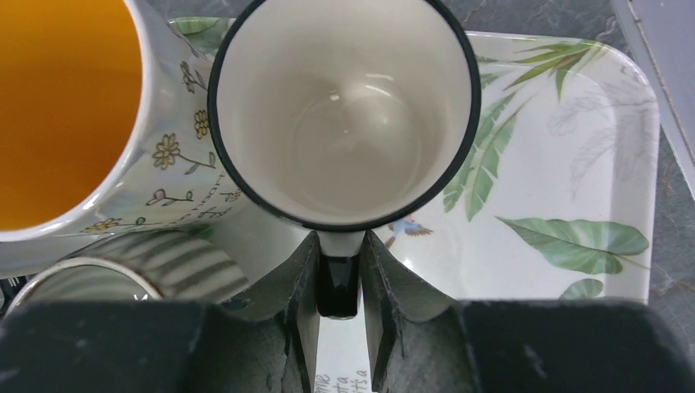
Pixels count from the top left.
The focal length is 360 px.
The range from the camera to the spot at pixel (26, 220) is 10.4cm.
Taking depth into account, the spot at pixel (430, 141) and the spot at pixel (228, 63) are 7.2cm apart.
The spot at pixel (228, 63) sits 11.3cm from the camera.
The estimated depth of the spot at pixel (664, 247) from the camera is 20.3cm.
